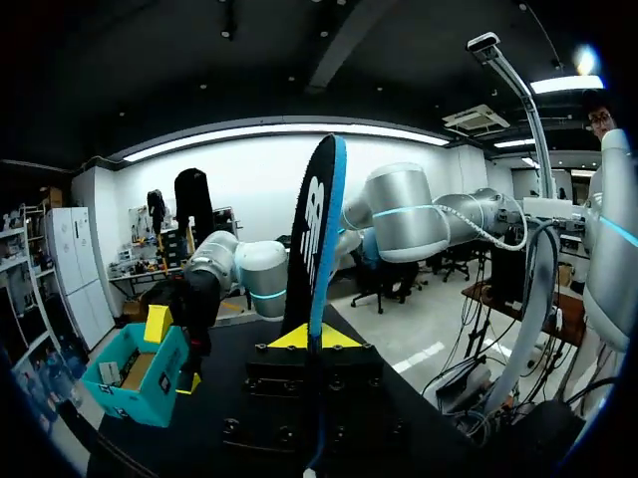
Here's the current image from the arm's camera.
Input: How far from the camera would you say the point at [293, 131] is? Measure in m. Roughly is fine.
Output: 3.0 m, roughly.
Input: Can you estimate how far the point at [180, 225] is from the point at [283, 142]? Measure in m. Roughly is fine.
Output: Around 2.1 m, point to point.
Input: Tell me how far it is between the point at [249, 267] and the point at [293, 131]. Measure in m. Roughly is fine.
Output: I get 3.2 m.
Input: Next: the point at [180, 225] or the point at [162, 169], which is closer to the camera?
Output: The point at [180, 225], by the look of it.
Input: Of the point at [185, 171] and the point at [289, 144], which sits deeper in the scene?
Output: Looks like the point at [289, 144].
Input: How far off is the point at [283, 142] from whoever took this picture? Measure in m. Roughly is fine.
Output: It's about 3.0 m away.
Input: Is the point at [249, 267] nearer than 0.7 m to the camera or not? Yes or no?
Output: yes
